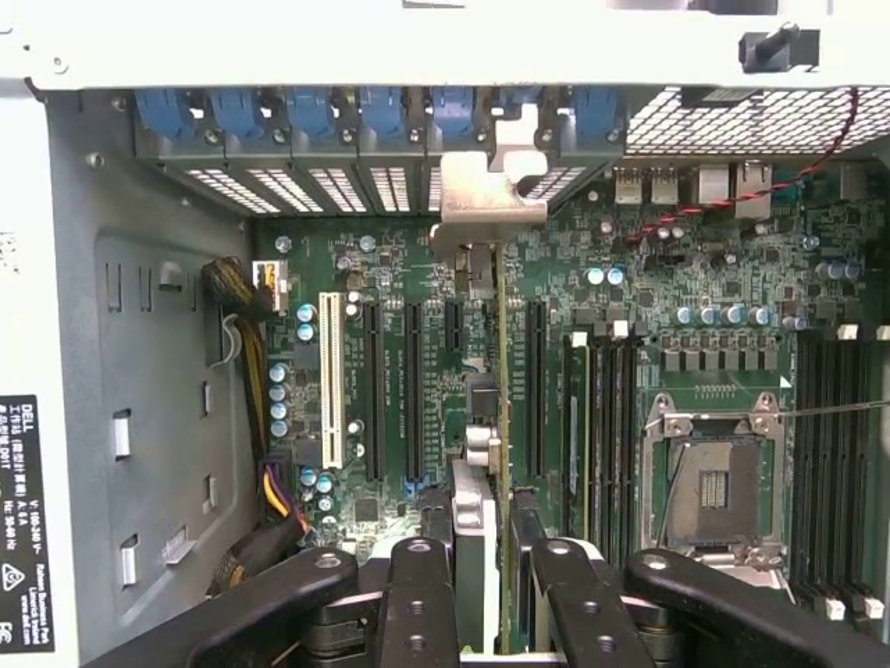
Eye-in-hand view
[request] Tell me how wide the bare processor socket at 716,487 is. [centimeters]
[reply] Around 4.5 centimeters
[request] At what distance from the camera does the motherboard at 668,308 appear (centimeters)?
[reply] Around 28.1 centimeters
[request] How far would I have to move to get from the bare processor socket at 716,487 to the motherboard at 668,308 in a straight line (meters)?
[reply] Around 0.098 meters
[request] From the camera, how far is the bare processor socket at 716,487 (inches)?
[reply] Around 11.2 inches
